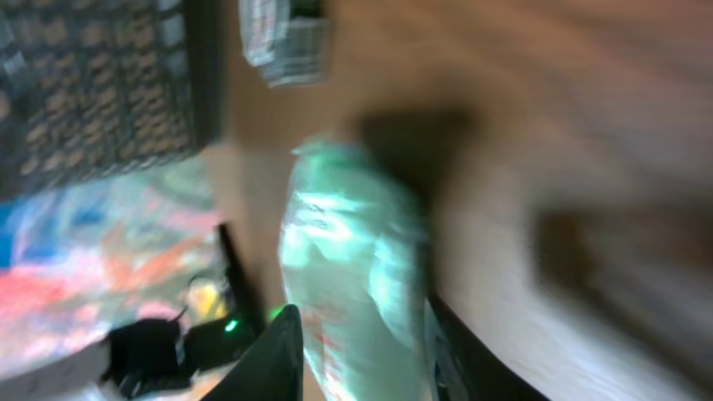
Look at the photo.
Q1. camera to the surface at (x=480, y=166) distance pls
A) 10.5 cm B) 6.4 cm C) 2.4 cm D) 3.9 cm
A1. A) 10.5 cm

Q2. In this picture, how far from the camera is the surface at (x=339, y=176)?
A) 13.6 cm B) 3.2 cm C) 6.6 cm
A2. A) 13.6 cm

Q3. How far away does the surface at (x=553, y=182) sit from the point where this was shot?
A) 1.1 cm B) 8.6 cm C) 4.4 cm D) 2.2 cm
A3. B) 8.6 cm

Q4. Which has more distance from the camera: the surface at (x=349, y=266) or the surface at (x=238, y=261)?
A) the surface at (x=238, y=261) B) the surface at (x=349, y=266)
A4. A) the surface at (x=238, y=261)

Q5. How far is the surface at (x=553, y=182) away from the surface at (x=349, y=266)?
A) 24.5 cm B) 13.3 cm C) 7.2 cm
A5. C) 7.2 cm

Q6. So how far away from us is the surface at (x=28, y=131) in this picture?
A) 35.5 cm B) 24.2 cm C) 16.6 cm D) 52.0 cm
A6. A) 35.5 cm

Q7. Quick one: depth of the surface at (x=264, y=370)?
A) 6.3 cm B) 3.9 cm
A7. A) 6.3 cm

